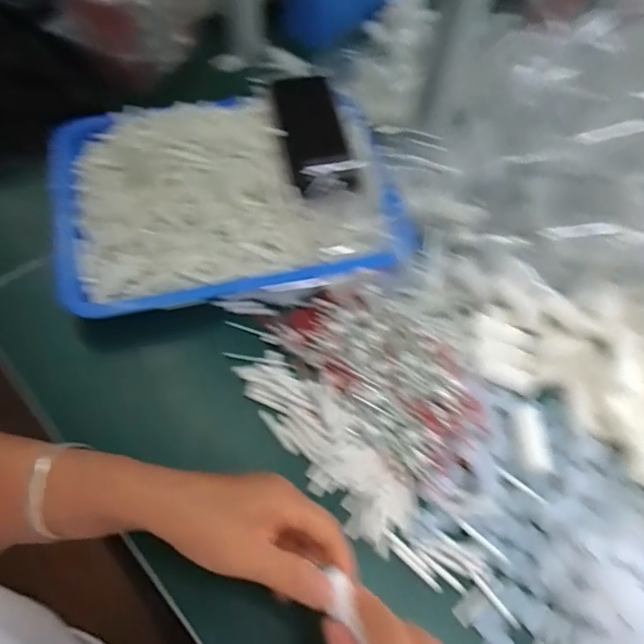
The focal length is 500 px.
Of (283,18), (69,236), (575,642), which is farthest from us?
(283,18)

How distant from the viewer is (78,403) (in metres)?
0.439

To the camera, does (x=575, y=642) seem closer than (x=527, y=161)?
Yes

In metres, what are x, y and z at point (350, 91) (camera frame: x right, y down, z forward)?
(0.032, -0.266, 0.578)

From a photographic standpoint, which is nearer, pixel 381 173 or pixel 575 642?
pixel 575 642

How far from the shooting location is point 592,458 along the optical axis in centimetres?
39.7

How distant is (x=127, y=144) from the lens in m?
0.508

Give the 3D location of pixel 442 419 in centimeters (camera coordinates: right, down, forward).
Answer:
(9.7, 7.8, 40.2)

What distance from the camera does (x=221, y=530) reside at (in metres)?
0.288

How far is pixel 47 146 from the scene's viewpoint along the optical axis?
0.537 m

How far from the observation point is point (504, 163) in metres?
0.484

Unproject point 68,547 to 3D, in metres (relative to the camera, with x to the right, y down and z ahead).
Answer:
(-0.219, 0.195, 0.433)

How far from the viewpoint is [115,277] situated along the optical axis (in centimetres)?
45.2

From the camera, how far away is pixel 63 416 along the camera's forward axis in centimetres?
43.5

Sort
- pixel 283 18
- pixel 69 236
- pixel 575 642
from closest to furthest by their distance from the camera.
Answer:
1. pixel 575 642
2. pixel 69 236
3. pixel 283 18

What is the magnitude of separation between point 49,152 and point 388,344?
1.349 ft

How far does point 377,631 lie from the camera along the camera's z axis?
0.263 meters

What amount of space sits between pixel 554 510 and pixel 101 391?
1.254 ft

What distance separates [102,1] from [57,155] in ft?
0.537

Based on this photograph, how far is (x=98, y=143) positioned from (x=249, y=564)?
0.444m

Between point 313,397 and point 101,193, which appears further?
point 101,193

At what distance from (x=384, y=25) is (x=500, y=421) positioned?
1.693 feet

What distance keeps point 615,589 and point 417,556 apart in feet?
0.428
